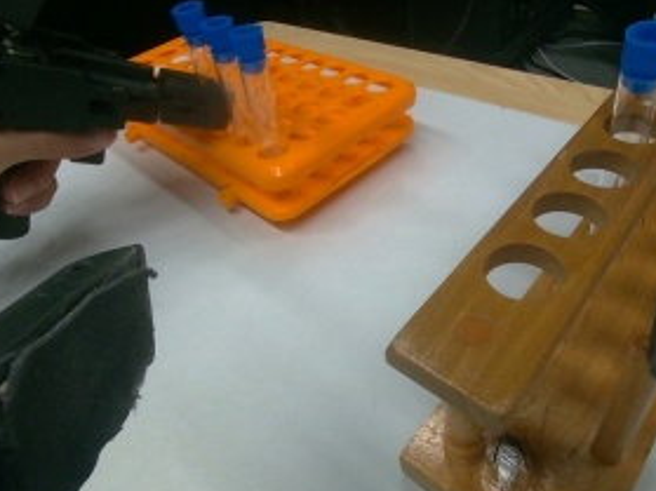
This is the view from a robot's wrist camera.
**Question:** Tell me how much more distant the point at column 600, row 52 is than the point at column 438, row 222.
**Answer:** Around 1411 millimeters

**Question:** Give the depth of the point at column 480, row 268 relative to the camera.
**Answer:** Around 149 millimeters

**Question:** depth check: the point at column 647, row 379 beyond the point at column 549, row 414? Write 1 for yes and 0 for no.
**Answer:** 0

**Question:** is the point at column 492, row 440 closer than 76 millimeters to the camera
Write 1 for yes and 0 for no.
**Answer:** 0

